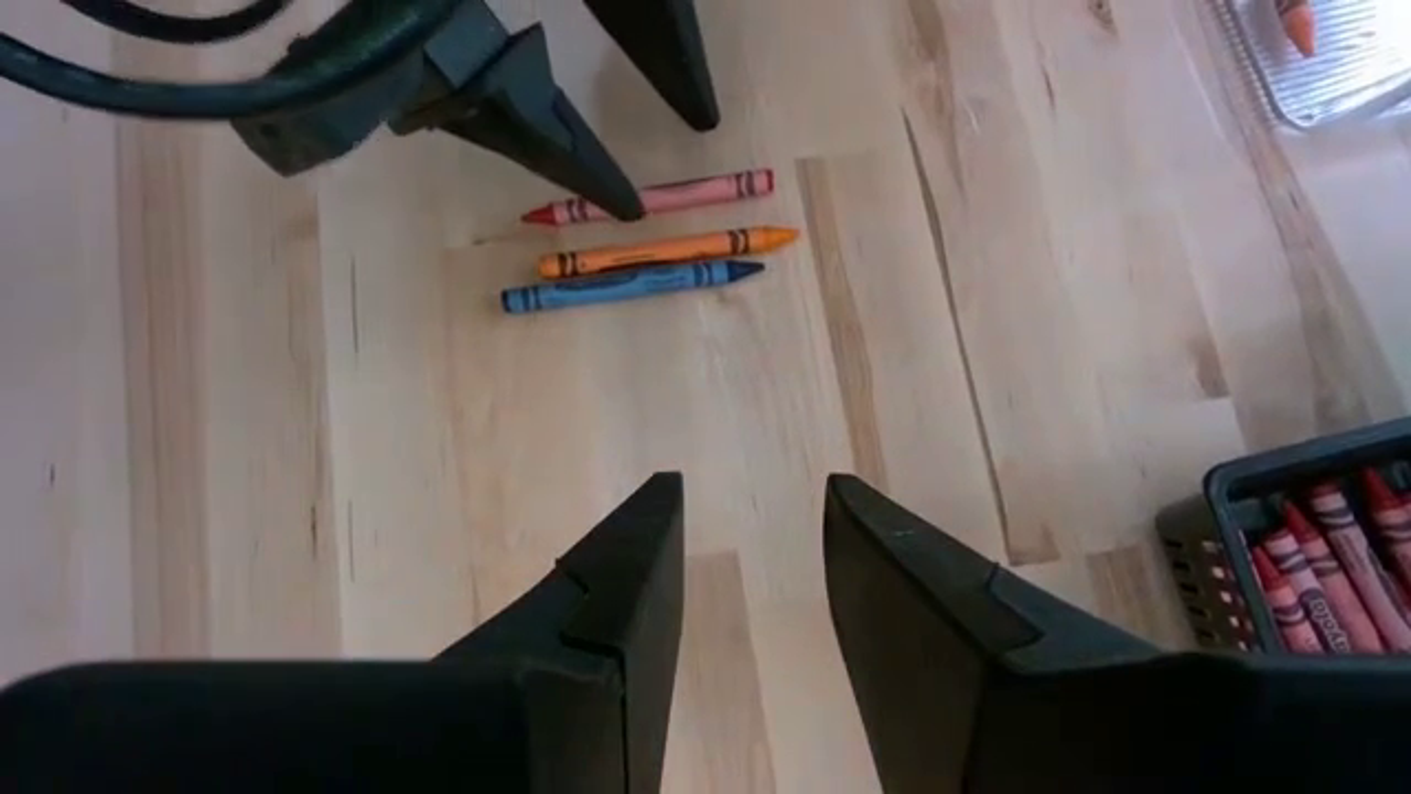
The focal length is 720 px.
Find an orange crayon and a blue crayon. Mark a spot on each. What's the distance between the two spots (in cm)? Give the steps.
Orange crayon: pixel (733, 243), depth ≈ 25.2 cm
Blue crayon: pixel (625, 285), depth ≈ 25.1 cm
Gap in the image plane ≈ 4.0 cm
Depth gap = 25.2 − 25.1 = 0.1 cm
Total distance = √(gap in the image plane² + depth gap²) = √(4.0² + 0.1²) = 4.0 cm
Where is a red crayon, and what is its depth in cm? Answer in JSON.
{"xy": [1350, 609], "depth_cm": 21.7}
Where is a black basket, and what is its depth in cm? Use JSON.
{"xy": [1218, 521], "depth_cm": 18.3}
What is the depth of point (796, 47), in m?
0.273
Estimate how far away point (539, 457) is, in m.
0.245
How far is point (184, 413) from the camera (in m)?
0.252
